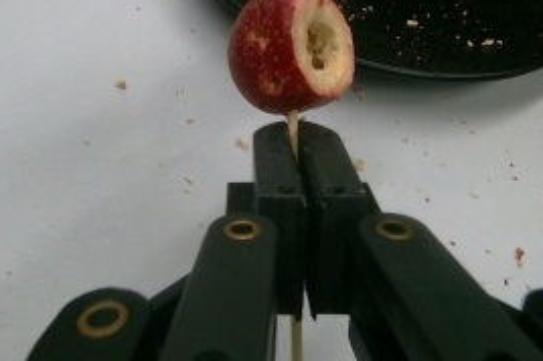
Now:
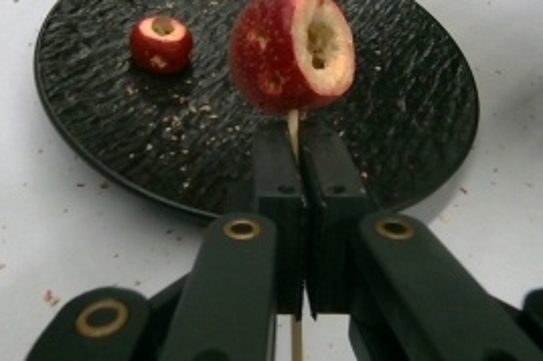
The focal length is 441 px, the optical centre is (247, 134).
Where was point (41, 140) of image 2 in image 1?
[189, 22]
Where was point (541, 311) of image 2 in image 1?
on the gripper
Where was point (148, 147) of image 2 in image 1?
hidden
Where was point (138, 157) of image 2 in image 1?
hidden
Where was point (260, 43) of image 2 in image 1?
on the gripper
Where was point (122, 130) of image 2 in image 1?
hidden
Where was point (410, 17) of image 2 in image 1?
out of view
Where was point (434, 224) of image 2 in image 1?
out of view
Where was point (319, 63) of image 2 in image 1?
on the gripper
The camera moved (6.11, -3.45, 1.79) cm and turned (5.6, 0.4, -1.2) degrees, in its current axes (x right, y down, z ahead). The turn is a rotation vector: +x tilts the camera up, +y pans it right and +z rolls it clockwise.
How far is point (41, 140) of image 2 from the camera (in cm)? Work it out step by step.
Match in image 1: (189, 22)
Lens distortion: small
Without the rotation = (189, 22) rotated by (-5.6, -0.4, 1.2) degrees = (189, 66)
Disparity in x = 189 - 41 = 148 px
Pixels from centre = 189 - 247 = -58 px
Depth = (focal length * move right - pixels from centre * move ahead) / disparity = (441 * 6.11 - (-58) * 1.79) / 148 = (2694.51 - (-103.82)) / 148 = 2798.33 / 148 = 18.9 cm
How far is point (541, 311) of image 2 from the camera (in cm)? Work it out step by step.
Match in image 1: it moves with the camera, so can't triangulate
Depth by eye: about 5.7 cm
